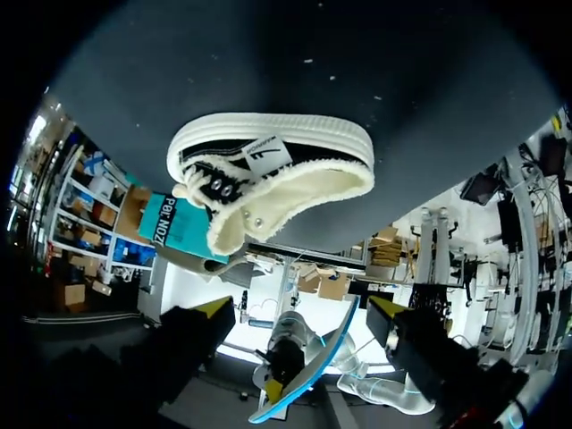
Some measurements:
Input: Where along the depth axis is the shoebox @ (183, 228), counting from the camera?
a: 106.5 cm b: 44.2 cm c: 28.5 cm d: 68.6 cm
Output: b
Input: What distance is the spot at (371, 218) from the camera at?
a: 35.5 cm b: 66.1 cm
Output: a
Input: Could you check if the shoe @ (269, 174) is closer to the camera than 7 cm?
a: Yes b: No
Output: b
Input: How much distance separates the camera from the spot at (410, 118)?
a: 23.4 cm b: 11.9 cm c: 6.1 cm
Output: b
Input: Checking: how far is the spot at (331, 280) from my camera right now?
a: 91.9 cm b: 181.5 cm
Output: b
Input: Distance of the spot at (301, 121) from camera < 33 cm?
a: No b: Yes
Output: b
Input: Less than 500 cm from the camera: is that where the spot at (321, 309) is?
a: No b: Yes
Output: b
